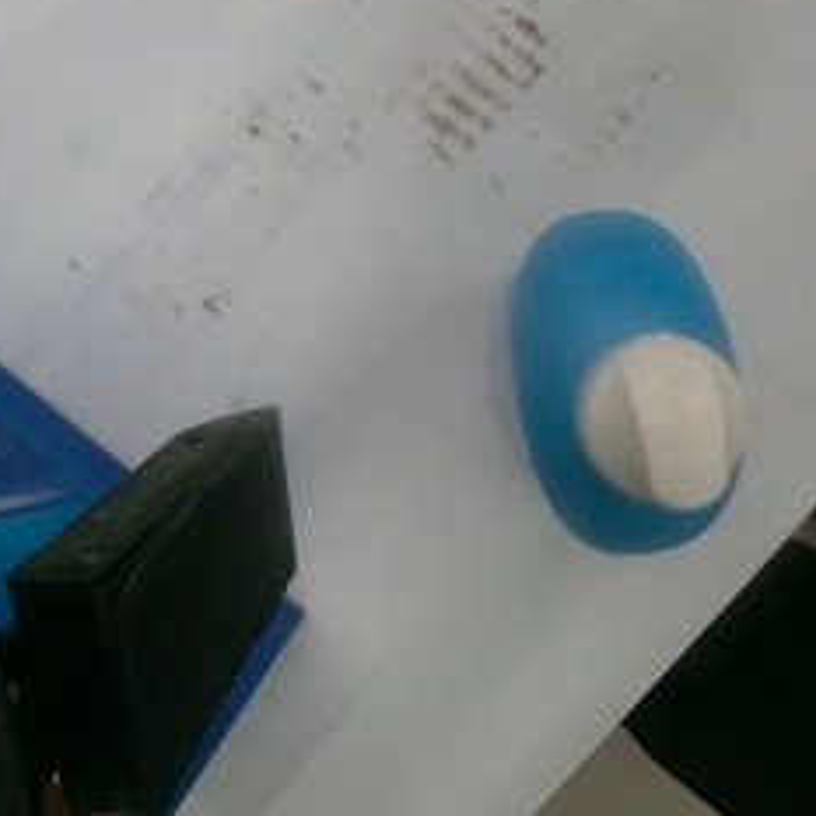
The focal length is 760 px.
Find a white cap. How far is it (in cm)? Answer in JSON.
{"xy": [663, 408], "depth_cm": 14.1}
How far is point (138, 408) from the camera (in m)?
0.323
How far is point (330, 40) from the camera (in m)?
0.321
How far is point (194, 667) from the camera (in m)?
0.076
